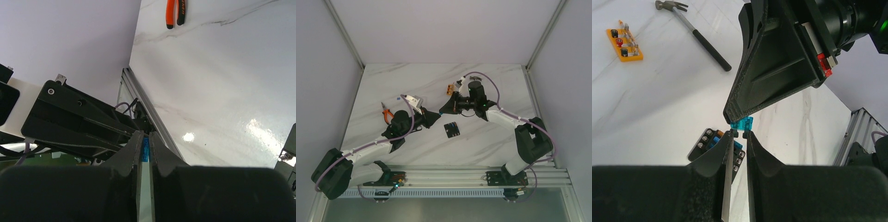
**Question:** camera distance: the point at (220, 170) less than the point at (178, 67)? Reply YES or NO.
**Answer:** YES.

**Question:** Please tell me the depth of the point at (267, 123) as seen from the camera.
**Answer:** Its depth is about 23.3 centimetres.

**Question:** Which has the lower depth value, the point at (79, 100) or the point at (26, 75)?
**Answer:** The point at (79, 100) is nearer the lens.

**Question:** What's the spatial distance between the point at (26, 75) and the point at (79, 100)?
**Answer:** About 57.4 centimetres.

